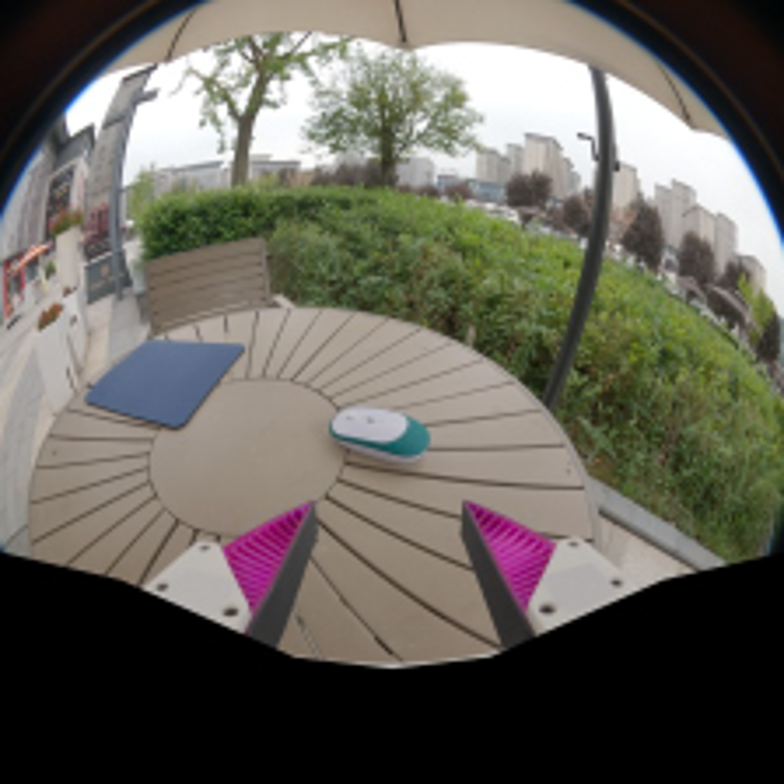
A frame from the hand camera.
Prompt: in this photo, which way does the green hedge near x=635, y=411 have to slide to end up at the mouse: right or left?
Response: left

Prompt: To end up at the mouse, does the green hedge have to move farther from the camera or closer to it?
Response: closer

